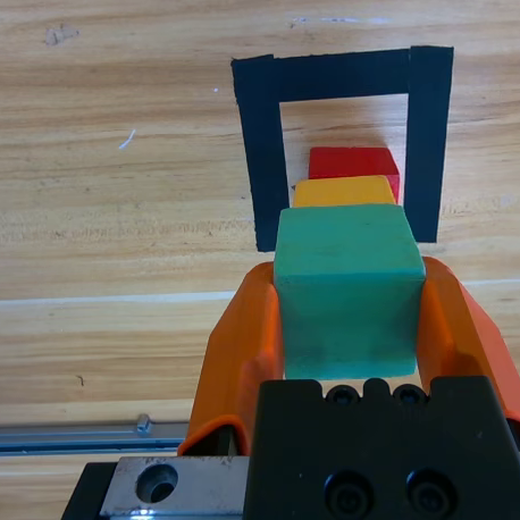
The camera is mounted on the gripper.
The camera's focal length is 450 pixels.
- the green cube width: 39mm
